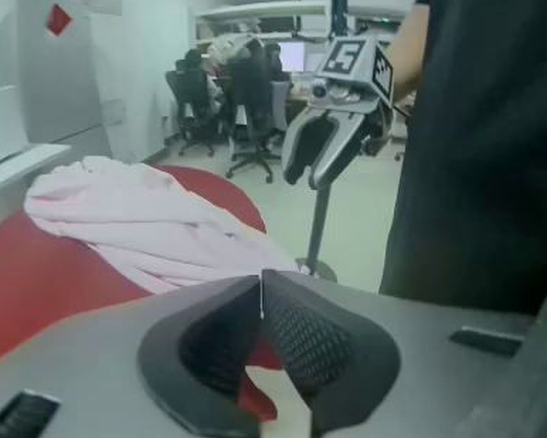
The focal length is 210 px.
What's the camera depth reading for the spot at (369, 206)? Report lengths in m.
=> 1.6
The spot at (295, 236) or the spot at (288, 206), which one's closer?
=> spot at (295, 236)
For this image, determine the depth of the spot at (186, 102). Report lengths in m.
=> 1.9
